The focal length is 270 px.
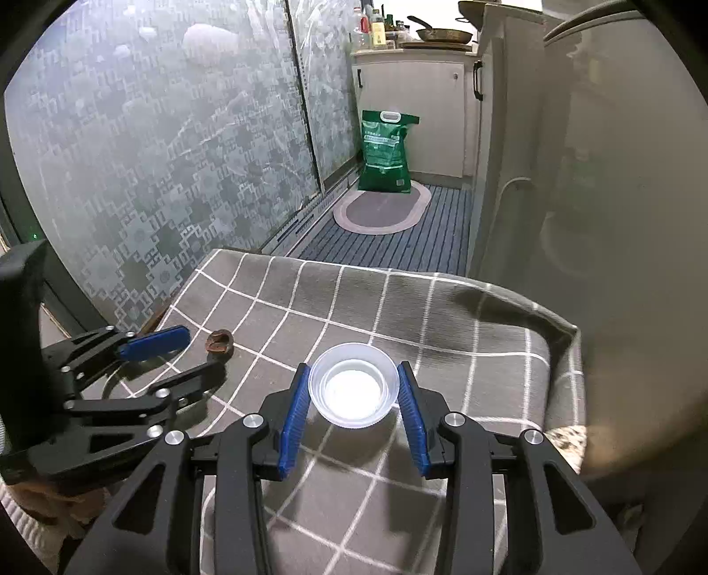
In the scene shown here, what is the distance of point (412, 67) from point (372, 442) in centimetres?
135.8

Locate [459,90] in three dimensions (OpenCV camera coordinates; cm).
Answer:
(47.0, -91.7, 87.1)

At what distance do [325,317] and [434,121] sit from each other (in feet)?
4.14

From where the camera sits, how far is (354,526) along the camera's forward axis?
0.09 m

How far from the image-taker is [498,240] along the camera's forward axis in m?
0.45

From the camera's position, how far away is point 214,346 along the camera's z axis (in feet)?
0.55

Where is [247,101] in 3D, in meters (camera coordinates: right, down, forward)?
(-0.292, -0.542, 0.563)

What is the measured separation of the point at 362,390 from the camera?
0.11m

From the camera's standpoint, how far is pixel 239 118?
565 millimetres

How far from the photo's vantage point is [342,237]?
1.03 meters

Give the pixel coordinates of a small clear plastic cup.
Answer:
(353, 392)

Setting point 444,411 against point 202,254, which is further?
point 202,254

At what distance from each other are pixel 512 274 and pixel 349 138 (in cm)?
115.7

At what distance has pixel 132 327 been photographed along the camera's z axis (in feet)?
1.43

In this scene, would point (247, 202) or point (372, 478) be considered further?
point (247, 202)

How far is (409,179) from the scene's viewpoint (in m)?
1.24

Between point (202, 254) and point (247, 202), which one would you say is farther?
point (247, 202)

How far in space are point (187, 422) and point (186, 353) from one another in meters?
0.06
